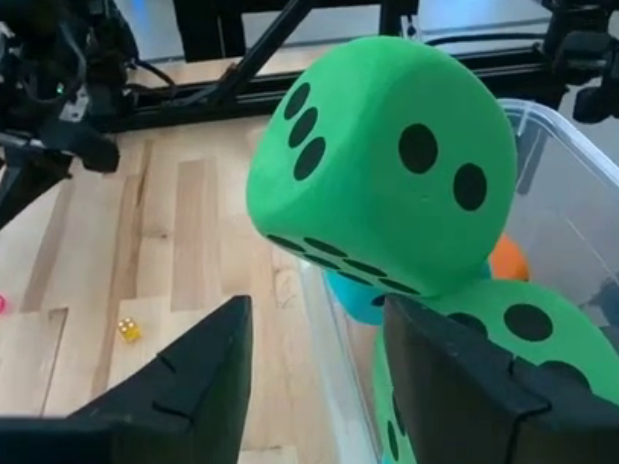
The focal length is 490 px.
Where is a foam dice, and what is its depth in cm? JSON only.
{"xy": [382, 189], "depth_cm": 15.9}
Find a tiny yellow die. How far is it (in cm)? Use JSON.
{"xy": [128, 327], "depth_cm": 39.5}
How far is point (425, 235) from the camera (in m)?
0.17
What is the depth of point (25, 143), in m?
0.40
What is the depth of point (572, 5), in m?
0.61
